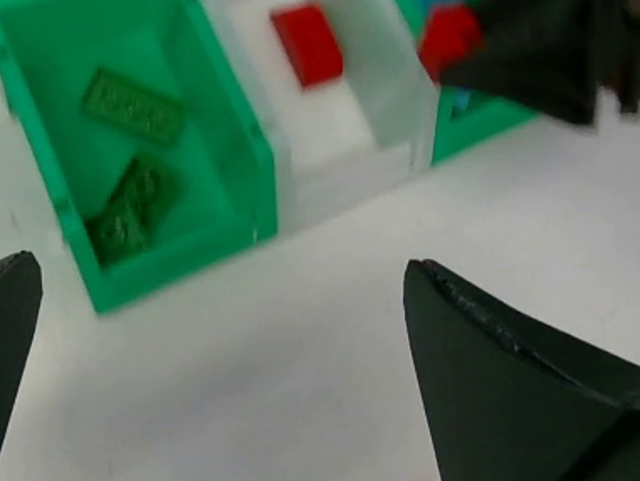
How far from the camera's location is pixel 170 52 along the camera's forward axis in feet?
1.371

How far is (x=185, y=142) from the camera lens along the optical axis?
429 millimetres

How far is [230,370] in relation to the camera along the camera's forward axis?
0.415 metres

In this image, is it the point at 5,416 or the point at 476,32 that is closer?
the point at 5,416

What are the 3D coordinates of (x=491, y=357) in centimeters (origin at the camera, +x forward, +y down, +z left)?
(10.3, 1.7, -2.5)

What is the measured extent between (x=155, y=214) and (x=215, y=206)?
0.141 ft

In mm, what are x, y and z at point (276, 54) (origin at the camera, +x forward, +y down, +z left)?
(466, -134, 32)

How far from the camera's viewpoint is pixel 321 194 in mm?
413

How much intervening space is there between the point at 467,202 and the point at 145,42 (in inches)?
10.20

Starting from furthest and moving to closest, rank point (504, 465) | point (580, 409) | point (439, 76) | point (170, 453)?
1. point (170, 453)
2. point (439, 76)
3. point (504, 465)
4. point (580, 409)

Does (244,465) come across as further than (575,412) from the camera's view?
Yes

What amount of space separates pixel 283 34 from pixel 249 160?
13.3cm

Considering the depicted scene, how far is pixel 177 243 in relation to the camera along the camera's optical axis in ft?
1.220

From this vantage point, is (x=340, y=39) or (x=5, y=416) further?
(x=340, y=39)

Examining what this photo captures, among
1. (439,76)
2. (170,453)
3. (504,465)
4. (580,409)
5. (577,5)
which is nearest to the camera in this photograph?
(580,409)

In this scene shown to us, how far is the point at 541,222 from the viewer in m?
0.518

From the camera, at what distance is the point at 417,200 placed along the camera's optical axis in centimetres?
48.4

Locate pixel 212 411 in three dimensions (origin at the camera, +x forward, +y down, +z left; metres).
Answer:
(0.406, 0.104, 0.066)

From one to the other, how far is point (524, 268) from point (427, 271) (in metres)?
0.386

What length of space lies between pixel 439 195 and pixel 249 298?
16.3cm

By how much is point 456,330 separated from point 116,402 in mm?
314

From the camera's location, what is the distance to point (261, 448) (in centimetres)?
41.2

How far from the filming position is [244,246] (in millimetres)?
400
